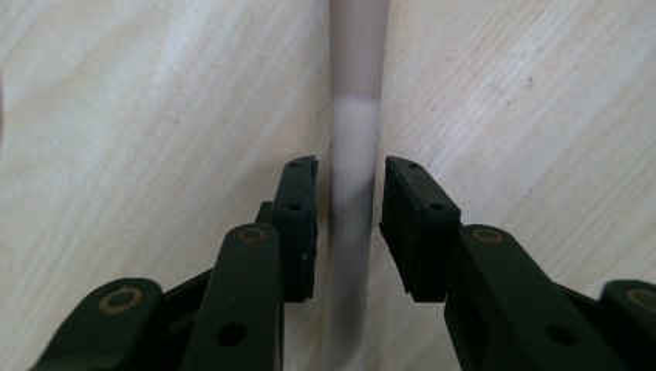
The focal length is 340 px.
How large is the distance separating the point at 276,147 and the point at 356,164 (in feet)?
0.11

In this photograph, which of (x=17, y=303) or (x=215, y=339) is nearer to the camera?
(x=215, y=339)

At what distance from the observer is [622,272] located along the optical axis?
0.13 metres

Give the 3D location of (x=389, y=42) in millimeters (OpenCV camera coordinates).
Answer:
(20, -47, 110)

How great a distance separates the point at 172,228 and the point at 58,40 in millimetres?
69

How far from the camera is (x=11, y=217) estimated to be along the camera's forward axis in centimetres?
11.2

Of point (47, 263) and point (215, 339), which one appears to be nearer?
point (215, 339)

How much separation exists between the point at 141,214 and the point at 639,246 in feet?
0.59

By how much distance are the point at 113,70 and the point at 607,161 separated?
172 mm

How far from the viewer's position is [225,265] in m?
0.06

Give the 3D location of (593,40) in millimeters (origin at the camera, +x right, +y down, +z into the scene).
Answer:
(90, -49, 113)

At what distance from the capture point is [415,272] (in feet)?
0.27

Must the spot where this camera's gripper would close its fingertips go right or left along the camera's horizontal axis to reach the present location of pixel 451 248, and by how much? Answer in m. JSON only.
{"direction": "right", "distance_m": 0.018}

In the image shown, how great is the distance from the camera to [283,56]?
10.9cm

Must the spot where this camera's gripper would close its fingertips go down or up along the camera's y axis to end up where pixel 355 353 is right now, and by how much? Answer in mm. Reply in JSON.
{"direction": "down", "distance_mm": 51}

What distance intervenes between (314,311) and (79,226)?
86 mm

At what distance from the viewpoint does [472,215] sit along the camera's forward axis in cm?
12.0

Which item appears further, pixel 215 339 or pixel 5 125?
pixel 5 125

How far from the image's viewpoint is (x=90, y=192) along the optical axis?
0.11 metres

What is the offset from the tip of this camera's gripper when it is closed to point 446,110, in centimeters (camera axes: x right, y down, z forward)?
(3.0, -2.8, 0.2)

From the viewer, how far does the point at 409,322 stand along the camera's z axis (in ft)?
0.41

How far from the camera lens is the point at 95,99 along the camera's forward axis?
0.354 ft

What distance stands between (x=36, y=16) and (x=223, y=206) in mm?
82

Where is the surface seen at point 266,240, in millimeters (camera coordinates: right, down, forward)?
(-13, 11, 70)

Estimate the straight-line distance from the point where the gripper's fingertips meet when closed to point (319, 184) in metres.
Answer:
0.01
